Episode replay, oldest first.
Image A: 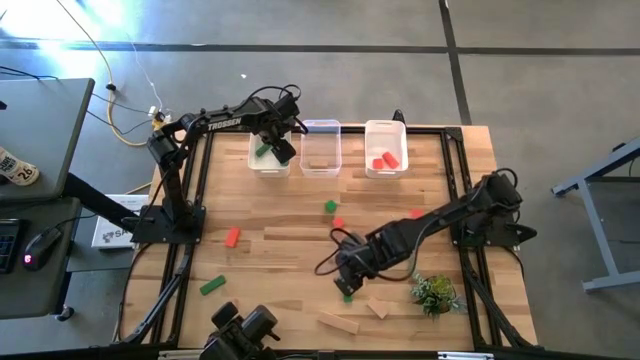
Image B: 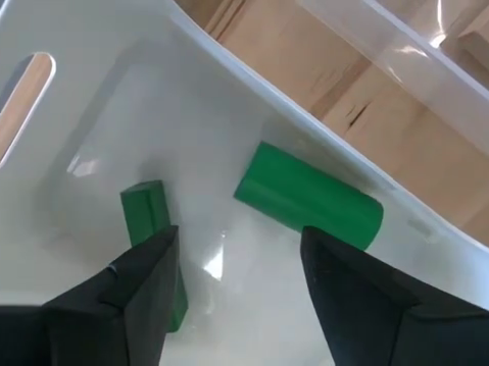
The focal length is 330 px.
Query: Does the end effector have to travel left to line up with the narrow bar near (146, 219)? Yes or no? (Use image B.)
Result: yes
